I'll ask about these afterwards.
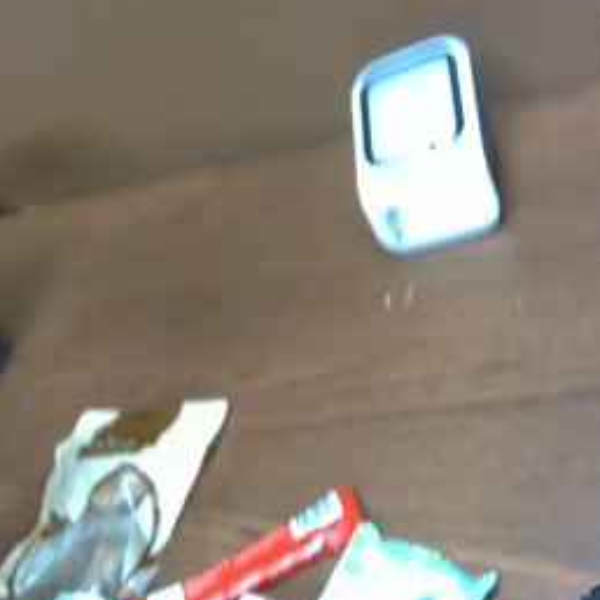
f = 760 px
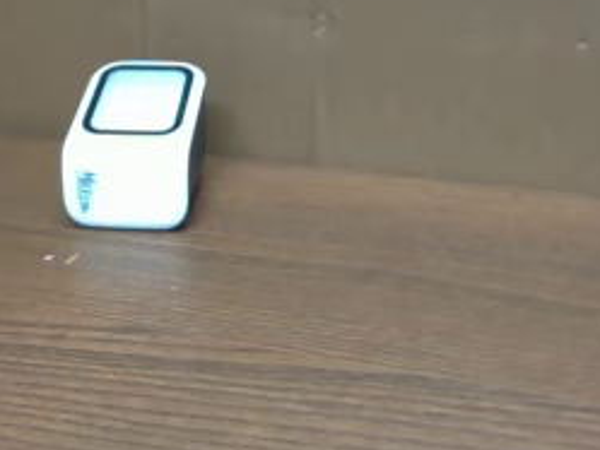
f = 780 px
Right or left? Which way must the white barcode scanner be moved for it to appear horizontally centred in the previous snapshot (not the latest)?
left

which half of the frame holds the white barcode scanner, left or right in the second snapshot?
left

